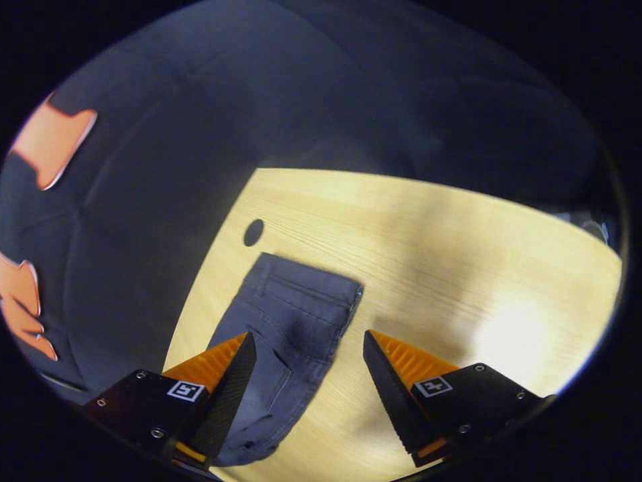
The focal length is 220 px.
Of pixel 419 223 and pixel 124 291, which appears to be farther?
pixel 124 291

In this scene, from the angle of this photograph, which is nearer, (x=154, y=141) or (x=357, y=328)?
(x=357, y=328)

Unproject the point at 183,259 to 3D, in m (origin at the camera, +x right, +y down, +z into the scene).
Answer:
(-0.300, 0.044, 0.399)

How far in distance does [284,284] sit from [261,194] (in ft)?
0.755

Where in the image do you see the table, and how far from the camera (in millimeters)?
(442, 227), 185 millimeters

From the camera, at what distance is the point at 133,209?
0.280m

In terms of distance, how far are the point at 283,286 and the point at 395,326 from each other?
14.1cm

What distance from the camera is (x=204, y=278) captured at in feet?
1.322

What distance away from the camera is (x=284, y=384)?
18.6cm

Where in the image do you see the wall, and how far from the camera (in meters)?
(141, 167), 0.263 meters

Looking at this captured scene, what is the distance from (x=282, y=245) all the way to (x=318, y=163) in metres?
0.319

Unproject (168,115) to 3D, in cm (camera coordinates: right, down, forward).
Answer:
(-27.5, -27.1, 25.4)

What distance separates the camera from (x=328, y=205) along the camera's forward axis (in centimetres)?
28.4

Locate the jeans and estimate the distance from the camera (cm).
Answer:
(291, 321), 22.3 cm

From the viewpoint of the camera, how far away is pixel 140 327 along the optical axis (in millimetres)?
339

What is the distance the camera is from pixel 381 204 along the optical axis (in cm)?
23.7

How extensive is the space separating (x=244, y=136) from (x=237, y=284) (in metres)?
0.351

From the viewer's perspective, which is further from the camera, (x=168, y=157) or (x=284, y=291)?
(x=168, y=157)

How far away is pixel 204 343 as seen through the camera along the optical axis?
31.6cm

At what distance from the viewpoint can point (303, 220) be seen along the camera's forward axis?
29.8 cm
